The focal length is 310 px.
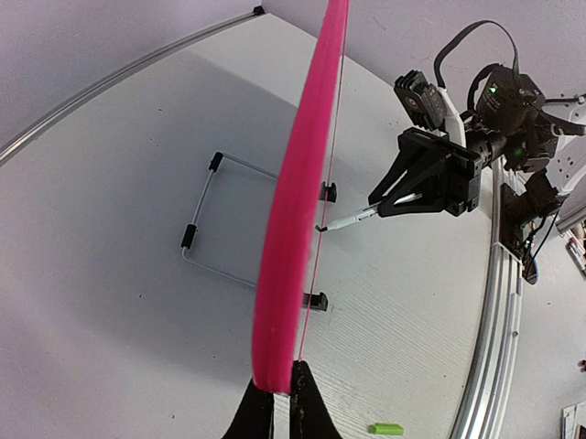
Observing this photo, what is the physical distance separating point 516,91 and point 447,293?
0.308 m

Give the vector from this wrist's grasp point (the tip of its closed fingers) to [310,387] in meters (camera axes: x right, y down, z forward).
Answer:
(0.007, -0.005, -0.018)

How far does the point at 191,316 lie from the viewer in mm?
303

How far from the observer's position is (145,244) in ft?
1.067

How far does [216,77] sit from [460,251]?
20.52 inches

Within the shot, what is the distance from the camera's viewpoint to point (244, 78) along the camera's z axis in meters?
0.521

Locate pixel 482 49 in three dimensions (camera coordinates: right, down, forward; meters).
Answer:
(0.437, -0.365, 0.531)

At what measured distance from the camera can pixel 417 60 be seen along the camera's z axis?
24.91 inches

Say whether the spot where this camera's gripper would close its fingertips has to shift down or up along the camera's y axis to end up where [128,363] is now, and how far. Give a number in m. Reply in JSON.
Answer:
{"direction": "down", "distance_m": 0.096}

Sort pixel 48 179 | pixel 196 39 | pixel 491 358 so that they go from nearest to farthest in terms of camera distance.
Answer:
pixel 48 179, pixel 491 358, pixel 196 39

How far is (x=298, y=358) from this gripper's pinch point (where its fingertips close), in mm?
243

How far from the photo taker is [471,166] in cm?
25.8

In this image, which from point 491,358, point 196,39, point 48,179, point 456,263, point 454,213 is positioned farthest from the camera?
point 196,39

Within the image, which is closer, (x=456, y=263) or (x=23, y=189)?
(x=23, y=189)

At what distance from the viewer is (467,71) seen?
0.582m

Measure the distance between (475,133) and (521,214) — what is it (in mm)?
391

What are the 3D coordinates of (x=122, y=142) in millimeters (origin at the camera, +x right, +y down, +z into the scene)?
(-223, -98, 379)

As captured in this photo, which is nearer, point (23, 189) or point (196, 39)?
point (23, 189)

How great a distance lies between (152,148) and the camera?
0.390 metres

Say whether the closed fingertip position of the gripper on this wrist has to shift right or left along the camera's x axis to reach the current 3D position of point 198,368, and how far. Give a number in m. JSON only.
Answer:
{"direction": "left", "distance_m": 0.088}

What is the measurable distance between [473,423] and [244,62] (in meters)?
0.720

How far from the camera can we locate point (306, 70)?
0.595 meters

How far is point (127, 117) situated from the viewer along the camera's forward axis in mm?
402

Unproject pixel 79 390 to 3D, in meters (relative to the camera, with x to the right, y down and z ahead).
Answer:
(-0.202, 0.174, 0.225)

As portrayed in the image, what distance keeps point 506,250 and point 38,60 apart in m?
0.854

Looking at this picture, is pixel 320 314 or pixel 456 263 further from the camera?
pixel 456 263

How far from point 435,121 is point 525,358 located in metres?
0.471
